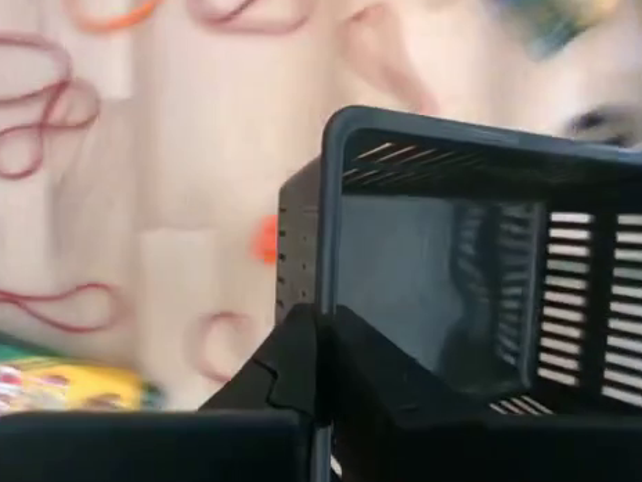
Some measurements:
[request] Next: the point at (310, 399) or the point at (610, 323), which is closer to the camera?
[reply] point at (310, 399)
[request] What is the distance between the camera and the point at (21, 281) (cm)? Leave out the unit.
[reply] 23.8
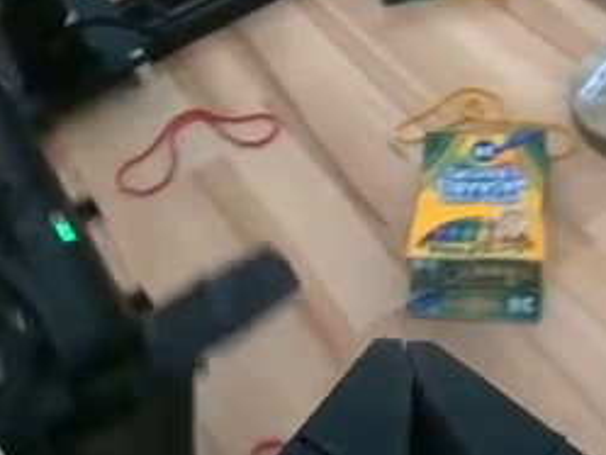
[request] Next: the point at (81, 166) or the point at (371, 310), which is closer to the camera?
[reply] point at (371, 310)
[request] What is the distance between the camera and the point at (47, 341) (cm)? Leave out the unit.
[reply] 24.1
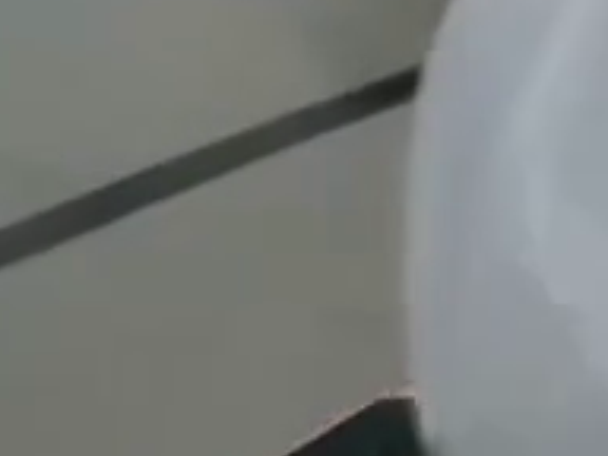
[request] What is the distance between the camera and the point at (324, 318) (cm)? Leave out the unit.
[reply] 132.9
